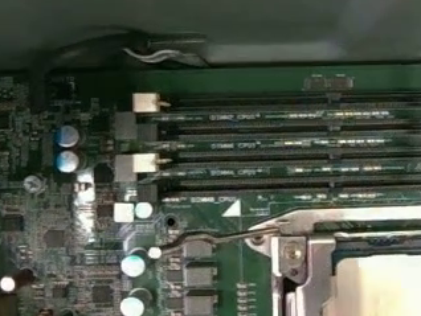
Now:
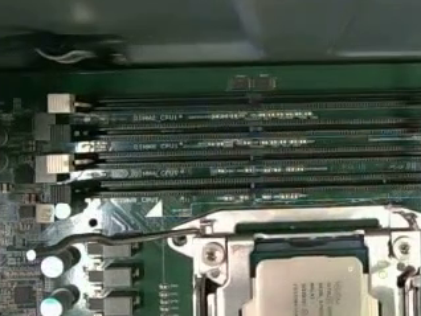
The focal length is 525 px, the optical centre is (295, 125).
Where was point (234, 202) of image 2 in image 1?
[312, 201]
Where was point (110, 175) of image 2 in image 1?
[189, 174]
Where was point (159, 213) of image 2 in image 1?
[237, 212]
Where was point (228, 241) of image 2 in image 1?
[308, 240]
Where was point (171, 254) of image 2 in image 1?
[249, 253]
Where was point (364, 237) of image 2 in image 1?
out of view
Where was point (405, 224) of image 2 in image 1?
out of view
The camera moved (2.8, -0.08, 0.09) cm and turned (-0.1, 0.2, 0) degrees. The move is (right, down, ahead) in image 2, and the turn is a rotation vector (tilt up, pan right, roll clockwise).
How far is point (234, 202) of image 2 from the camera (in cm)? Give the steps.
In image 1: (312, 201)
Lens distortion: small
Without the rotation = (312, 201) rotated by (0.1, -0.2, 0) degrees = (310, 200)
Disparity in x = 310 − 234 = 76 px
Pixels from centre = 310 − 295 = 15 px
Depth = (focal length × move right − pixels from centre × move ahead) / disparity = (525 × 2.8 − 15 × 0.09) / 76 = (1470 − 1.35) / 76 = 1468.65 / 76 = 19.3 cm
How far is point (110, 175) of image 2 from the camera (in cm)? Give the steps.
In image 1: (189, 174)
Lens distortion: small
Without the rotation = (189, 174) rotated by (0.1, -0.2, 0) degrees = (187, 173)
Disparity in x = 187 − 110 = 77 px
Pixels from centre = 187 − 295 = -108 px
Depth = (focal length × move right − pixels from centre × move ahead) / disparity = (525 × 2.8 − (-108) × 0.09) / 77 = (1470 − (-9.72)) / 77 = 1479.72 / 77 = 19.2 cm
